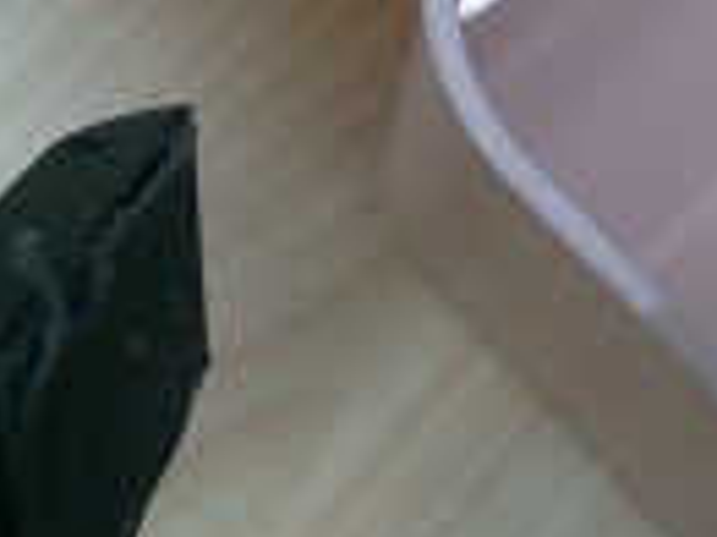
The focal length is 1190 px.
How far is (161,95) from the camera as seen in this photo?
230 mm

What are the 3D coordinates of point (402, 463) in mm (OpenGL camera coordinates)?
(9, -35, -227)

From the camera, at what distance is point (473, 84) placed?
0.338ft

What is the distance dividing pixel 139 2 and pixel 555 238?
0.484 ft

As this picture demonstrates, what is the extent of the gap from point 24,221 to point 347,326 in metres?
0.146

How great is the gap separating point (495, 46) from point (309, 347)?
68mm

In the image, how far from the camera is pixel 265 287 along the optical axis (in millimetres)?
228

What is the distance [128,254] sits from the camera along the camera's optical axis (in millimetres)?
86

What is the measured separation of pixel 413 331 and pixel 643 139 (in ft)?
0.193

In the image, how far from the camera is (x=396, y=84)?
0.232 m

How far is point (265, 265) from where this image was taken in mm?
228

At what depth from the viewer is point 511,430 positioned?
22.8 cm

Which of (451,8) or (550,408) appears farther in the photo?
(550,408)

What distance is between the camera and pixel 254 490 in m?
0.226

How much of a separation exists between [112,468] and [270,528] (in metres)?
0.144

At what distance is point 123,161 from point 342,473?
0.467 feet

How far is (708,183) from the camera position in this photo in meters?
0.231

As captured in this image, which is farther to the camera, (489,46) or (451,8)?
(489,46)

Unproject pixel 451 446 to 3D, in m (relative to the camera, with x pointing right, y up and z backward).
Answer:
(0.018, -0.033, -0.227)

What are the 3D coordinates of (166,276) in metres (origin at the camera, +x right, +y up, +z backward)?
(-0.015, 0.000, -0.095)
